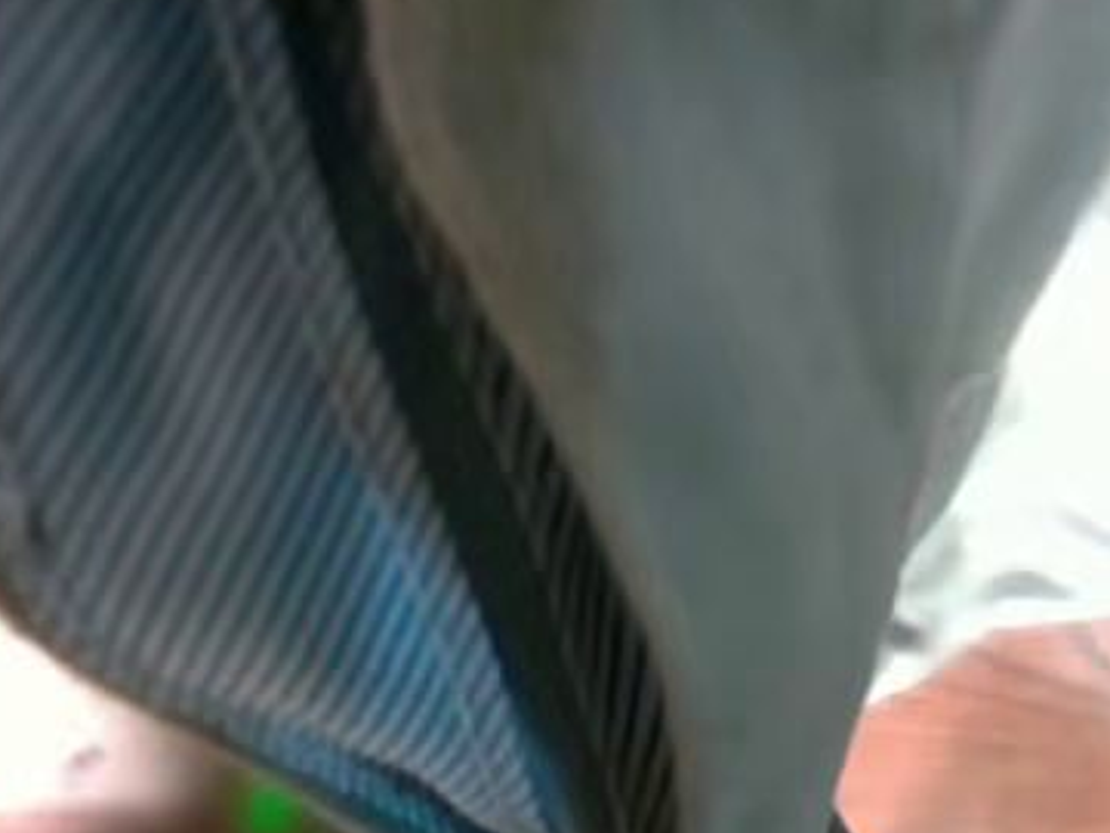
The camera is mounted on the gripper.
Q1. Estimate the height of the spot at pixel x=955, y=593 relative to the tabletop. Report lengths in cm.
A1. 0.0

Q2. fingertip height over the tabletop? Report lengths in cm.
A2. 15.1

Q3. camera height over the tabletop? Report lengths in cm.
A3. 20.7

